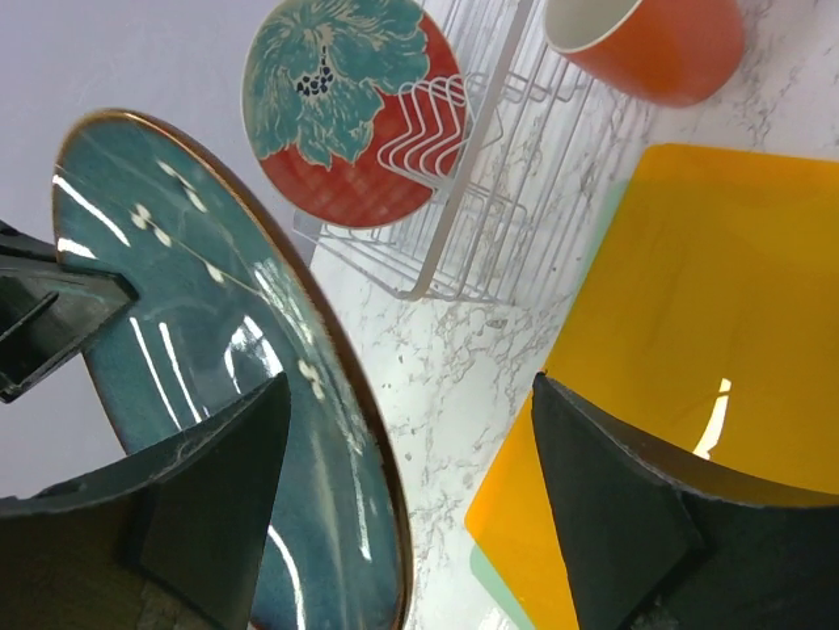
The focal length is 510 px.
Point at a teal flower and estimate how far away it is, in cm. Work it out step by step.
Position in the image: (324, 59)
Opposite edges: (245, 84), (403, 84)
Size in the image = 403 - 245 = 158 px
True size ≈ 14.6 cm
Depth = focal length · true size / size in the image = 510 · 14.6 / 158 = 47.1 cm
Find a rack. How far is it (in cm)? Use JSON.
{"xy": [546, 134], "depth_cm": 43.8}
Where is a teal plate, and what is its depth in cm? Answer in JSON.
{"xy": [228, 314], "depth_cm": 17.8}
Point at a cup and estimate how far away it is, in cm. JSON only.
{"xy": [665, 51], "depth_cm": 27.6}
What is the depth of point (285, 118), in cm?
45.3
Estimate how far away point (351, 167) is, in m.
0.490
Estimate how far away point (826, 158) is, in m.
0.260
